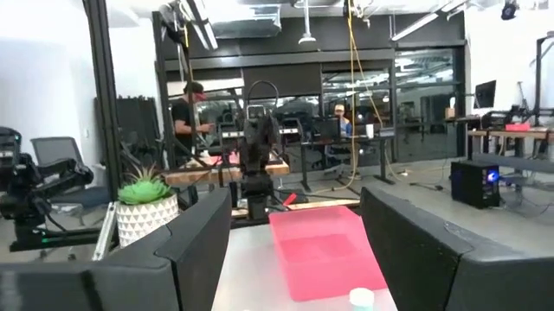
Of the point at (x=515, y=212) and the point at (x=101, y=240), which sits deeper in the scene?
a. the point at (x=101, y=240) b. the point at (x=515, y=212)
b.
camera to the point at (x=67, y=150) distance pls
a. 5.2 m b. 2.8 m
b.
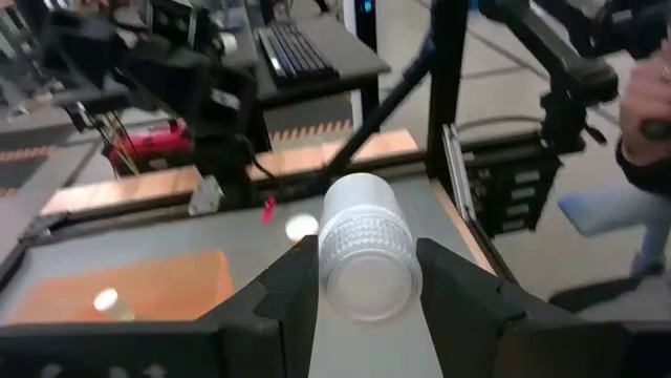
Of the point at (x=522, y=315) and the point at (x=50, y=251), which sits deeper in the scene?
a. the point at (x=50, y=251) b. the point at (x=522, y=315)
a.
camera to the point at (x=529, y=67) distance pls
a. 1.0 m b. 2.9 m c. 1.7 m d. 0.5 m
b.
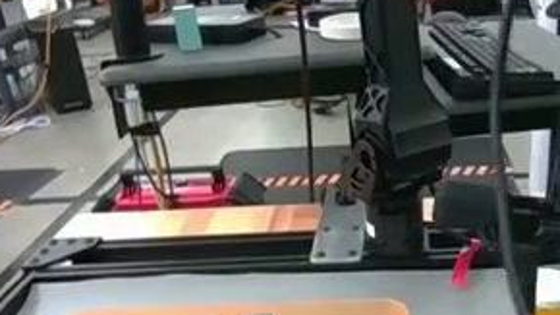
Of the point at (x=80, y=194) and the point at (x=450, y=192), which sits deeper in the scene?
a. the point at (x=80, y=194) b. the point at (x=450, y=192)
a.
camera to the point at (x=286, y=277) distance pls
a. 0.6 m b. 0.4 m
a.
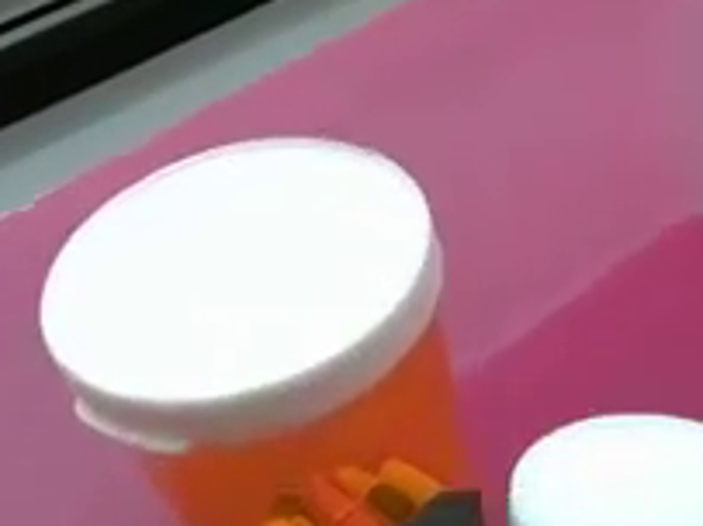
Of the point at (x=247, y=29) and the point at (x=701, y=444), which sits deeper in the scene?
a. the point at (x=701, y=444) b. the point at (x=247, y=29)
b.
camera to the point at (x=479, y=392) distance pls
a. 0.1 m b. 0.2 m
b.
